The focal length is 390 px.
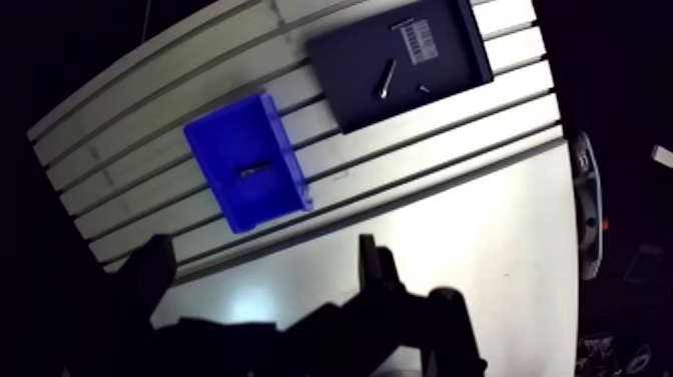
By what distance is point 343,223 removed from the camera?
1.816 feet

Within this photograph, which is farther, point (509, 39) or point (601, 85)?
point (601, 85)

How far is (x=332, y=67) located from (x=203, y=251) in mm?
340

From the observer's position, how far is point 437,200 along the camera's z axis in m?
0.528

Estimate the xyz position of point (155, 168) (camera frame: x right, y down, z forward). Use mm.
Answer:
(-261, -44, 523)

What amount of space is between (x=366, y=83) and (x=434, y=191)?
17.8 cm

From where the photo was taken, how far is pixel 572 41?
125.2cm

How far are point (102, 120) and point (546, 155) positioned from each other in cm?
65.9

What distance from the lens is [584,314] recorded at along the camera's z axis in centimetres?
183.9

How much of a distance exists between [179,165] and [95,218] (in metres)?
0.199

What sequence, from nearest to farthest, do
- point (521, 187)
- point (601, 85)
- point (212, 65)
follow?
1. point (212, 65)
2. point (521, 187)
3. point (601, 85)

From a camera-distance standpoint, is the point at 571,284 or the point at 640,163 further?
the point at 640,163

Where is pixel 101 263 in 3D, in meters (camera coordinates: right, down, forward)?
(-0.415, 0.116, 0.594)

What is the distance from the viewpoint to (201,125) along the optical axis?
45.8 centimetres

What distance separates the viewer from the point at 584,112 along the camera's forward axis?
1374mm

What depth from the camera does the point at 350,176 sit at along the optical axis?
1.726 feet

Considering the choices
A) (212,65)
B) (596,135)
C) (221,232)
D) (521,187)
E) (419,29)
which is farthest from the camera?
(596,135)

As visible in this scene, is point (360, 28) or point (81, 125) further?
point (81, 125)

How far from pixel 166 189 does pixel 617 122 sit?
181.2 cm

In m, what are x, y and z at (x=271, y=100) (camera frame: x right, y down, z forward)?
(-0.075, -0.122, 0.464)

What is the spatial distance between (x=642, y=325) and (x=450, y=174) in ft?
8.446

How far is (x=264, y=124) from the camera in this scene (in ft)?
1.618

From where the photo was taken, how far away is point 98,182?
0.530 m
